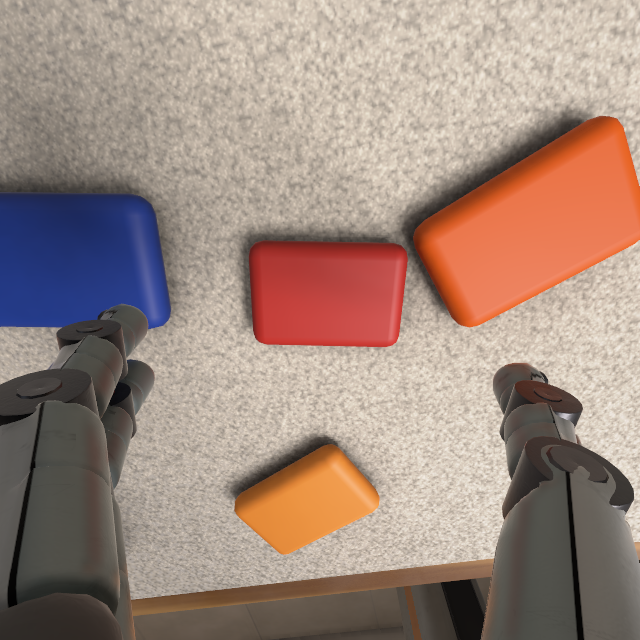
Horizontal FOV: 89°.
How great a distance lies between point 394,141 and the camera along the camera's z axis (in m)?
0.190

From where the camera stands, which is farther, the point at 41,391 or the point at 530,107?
the point at 530,107

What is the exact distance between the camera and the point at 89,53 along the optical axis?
0.581 ft

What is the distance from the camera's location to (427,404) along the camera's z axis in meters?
0.255

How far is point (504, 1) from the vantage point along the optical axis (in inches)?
6.56

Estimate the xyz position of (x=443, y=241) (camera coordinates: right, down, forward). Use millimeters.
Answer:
(71, -45, 186)

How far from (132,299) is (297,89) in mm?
157

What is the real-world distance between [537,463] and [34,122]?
285 millimetres

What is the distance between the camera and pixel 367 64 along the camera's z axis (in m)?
0.177

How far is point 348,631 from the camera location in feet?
5.326

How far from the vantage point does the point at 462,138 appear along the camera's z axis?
189mm

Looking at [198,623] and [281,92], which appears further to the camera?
[198,623]

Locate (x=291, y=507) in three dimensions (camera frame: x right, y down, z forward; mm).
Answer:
(-23, 153, 266)

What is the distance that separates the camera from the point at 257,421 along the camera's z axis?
263mm

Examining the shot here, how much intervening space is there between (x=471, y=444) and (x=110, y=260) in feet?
0.964

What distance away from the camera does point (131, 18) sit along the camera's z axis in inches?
6.75

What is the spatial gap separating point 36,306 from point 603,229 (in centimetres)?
34.0

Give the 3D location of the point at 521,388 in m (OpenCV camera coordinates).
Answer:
(0.065, 0.022, 0.105)

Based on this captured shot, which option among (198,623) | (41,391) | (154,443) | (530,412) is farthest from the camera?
(198,623)

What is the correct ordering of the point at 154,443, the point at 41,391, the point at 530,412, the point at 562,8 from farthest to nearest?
the point at 154,443, the point at 562,8, the point at 530,412, the point at 41,391

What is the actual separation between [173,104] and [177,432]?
0.233m

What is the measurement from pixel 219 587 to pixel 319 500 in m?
0.185

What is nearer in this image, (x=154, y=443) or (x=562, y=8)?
(x=562, y=8)
